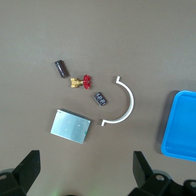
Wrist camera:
- Shift needed to aim at the red valve at pixel [82, 81], excluding any forward motion? Give it in cm.
- 4.2 cm to the left, then 9.1 cm up
